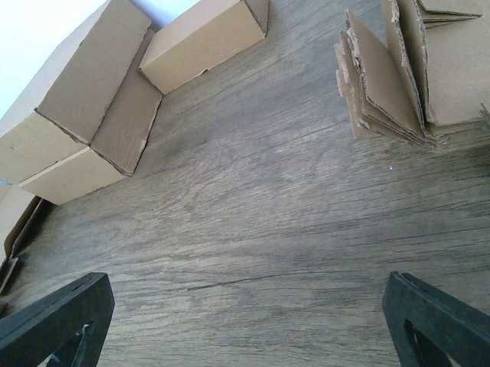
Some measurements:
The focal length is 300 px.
### Side offset from my fingertips to the box at <217, 28>?
Left: 3.8 centimetres.

### Estimate the distance from the camera to the box at <217, 28>.
~36.2 centimetres.

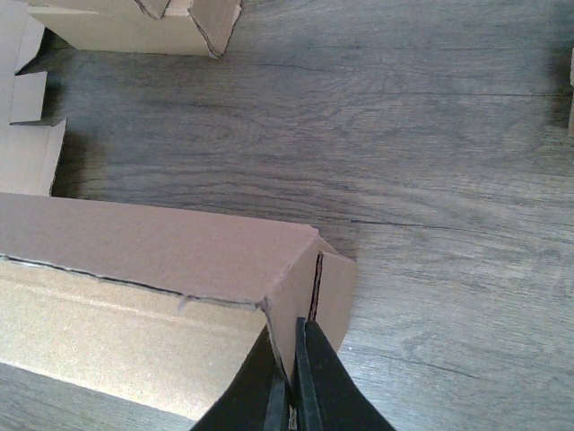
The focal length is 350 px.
### Side offset from my fingertips to the box at <194, 27>?
Left: 8.4 centimetres.

### Estimate the distance from the camera to the box at <194, 27>.
~30.1 centimetres.

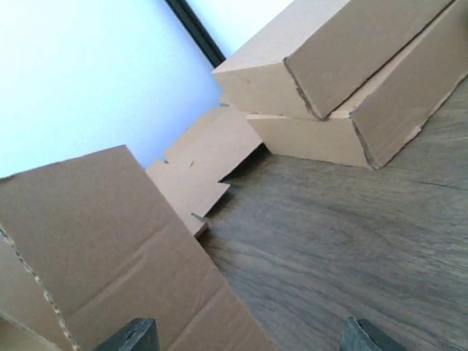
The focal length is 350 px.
### Side offset from my fingertips to the box at <386, 113>?
Right: 11.8 centimetres.

### Estimate the distance from the camera to the box at <386, 113>.
~30.1 centimetres.

